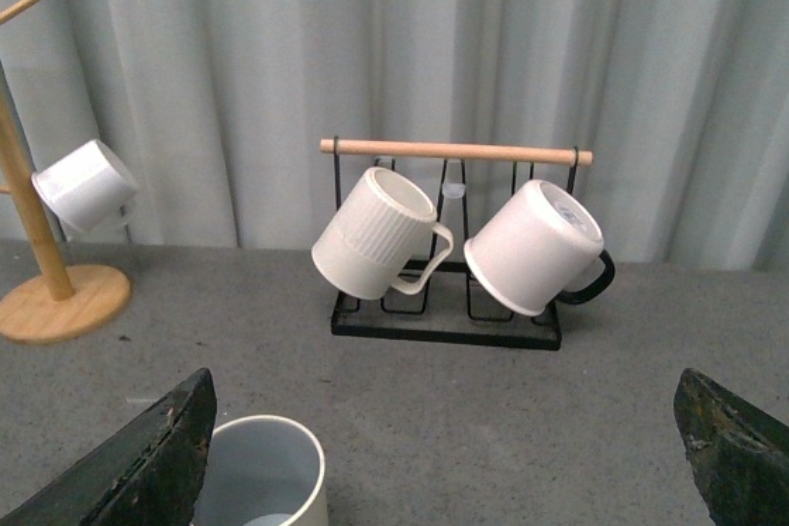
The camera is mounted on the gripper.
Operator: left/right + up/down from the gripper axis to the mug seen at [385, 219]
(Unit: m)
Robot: left by 0.012; down by 0.139
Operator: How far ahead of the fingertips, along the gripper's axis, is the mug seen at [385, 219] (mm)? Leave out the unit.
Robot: 350
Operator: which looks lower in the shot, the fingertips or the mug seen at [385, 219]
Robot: the fingertips
